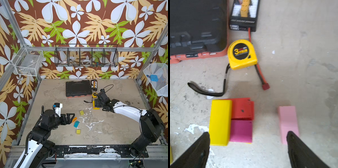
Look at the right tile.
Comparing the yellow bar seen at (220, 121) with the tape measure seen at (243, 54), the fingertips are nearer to the yellow bar.
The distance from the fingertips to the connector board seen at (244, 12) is 0.246 metres.
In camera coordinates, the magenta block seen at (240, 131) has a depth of 0.145 metres.
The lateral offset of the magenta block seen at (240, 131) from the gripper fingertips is 0.010 metres left.
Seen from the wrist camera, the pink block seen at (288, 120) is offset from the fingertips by 0.074 metres right.
